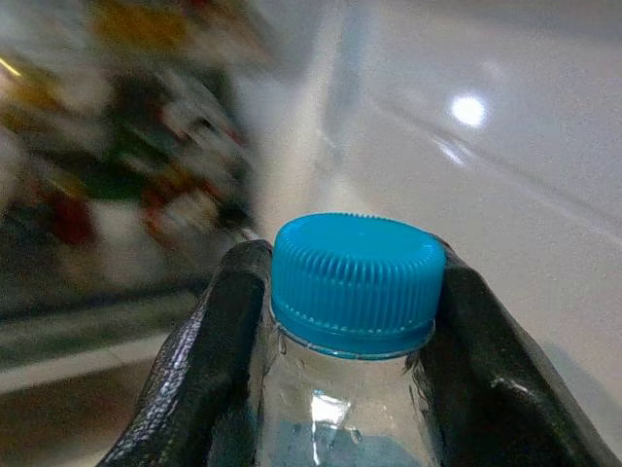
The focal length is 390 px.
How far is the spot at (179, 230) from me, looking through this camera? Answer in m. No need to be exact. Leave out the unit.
0.62

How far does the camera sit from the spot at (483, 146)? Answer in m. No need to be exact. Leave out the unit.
0.26

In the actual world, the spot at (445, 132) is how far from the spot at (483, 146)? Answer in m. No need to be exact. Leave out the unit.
0.04

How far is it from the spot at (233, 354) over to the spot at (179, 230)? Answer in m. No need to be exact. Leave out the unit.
0.60

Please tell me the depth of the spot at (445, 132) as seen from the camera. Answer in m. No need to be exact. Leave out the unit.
0.29

